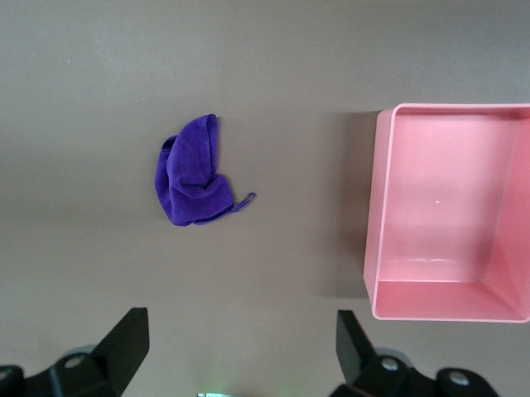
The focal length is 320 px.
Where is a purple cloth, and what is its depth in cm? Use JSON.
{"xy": [194, 193], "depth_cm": 48.1}
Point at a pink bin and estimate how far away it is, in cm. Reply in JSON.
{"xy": [448, 258], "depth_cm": 55.7}
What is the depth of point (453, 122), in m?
0.497
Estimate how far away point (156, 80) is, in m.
0.504
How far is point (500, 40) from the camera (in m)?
0.465
